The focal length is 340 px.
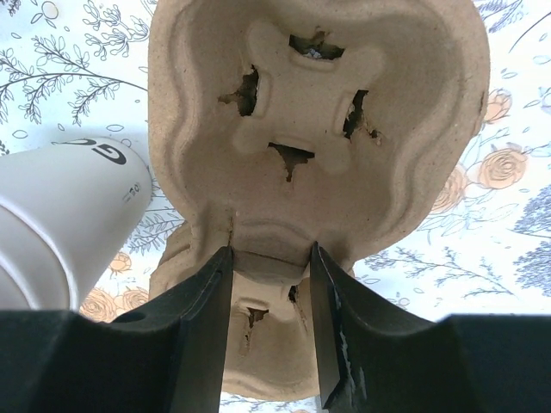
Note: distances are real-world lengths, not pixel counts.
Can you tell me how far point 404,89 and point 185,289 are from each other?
9.7 centimetres

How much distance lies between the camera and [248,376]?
0.18 m

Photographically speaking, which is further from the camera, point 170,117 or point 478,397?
point 170,117

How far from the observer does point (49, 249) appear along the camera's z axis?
0.398ft

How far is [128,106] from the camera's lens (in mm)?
209

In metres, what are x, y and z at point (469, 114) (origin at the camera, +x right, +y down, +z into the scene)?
(0.058, -0.029, 0.100)

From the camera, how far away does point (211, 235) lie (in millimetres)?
144

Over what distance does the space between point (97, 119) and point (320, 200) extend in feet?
0.52

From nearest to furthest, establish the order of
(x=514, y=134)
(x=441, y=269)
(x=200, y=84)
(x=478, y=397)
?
(x=478, y=397)
(x=200, y=84)
(x=514, y=134)
(x=441, y=269)

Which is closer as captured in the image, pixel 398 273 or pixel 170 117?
pixel 170 117

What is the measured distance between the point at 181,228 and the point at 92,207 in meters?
0.04

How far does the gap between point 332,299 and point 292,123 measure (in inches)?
3.53

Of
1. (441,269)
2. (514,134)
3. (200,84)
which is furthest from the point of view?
(441,269)

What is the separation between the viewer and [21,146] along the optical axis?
8.89 inches

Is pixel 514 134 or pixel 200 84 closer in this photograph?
pixel 200 84

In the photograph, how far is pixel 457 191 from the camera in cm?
21.6

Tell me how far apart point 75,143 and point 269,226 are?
13.0 centimetres

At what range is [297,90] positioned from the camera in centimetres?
14.4

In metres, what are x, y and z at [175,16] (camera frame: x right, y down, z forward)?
(-0.030, -0.057, 0.098)

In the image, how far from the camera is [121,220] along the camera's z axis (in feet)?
0.57

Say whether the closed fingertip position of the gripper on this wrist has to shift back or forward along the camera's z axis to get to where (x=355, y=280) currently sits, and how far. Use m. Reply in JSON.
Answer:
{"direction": "back", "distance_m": 0.048}

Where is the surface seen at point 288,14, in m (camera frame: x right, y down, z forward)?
(0.004, -0.066, 0.113)

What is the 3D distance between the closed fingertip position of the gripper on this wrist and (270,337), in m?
0.06

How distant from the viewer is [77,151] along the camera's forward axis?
179 mm

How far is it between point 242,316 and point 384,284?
12.4 centimetres

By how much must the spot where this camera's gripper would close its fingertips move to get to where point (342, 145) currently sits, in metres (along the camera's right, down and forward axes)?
(0.031, -0.048, 0.003)

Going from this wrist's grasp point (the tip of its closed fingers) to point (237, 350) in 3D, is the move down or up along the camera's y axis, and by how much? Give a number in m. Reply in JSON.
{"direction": "down", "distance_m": 0.057}
